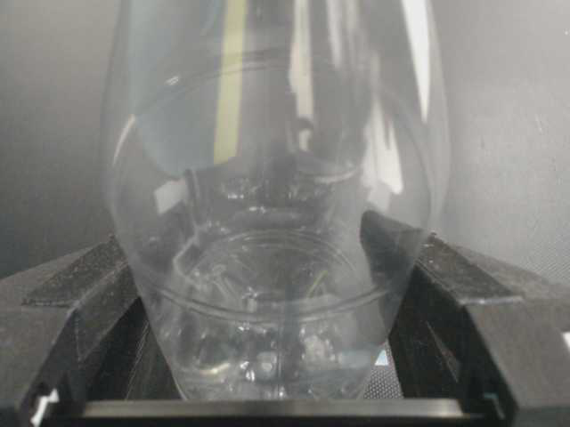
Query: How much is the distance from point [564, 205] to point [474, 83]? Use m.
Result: 0.056 metres
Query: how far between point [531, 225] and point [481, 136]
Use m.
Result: 0.036 metres
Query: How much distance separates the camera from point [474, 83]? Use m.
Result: 0.209 metres
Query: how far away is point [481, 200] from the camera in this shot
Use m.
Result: 0.185 metres
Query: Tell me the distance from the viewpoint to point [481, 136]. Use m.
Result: 0.198 metres
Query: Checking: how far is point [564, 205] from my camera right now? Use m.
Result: 0.184 metres
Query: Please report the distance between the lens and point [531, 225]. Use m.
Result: 0.180 metres
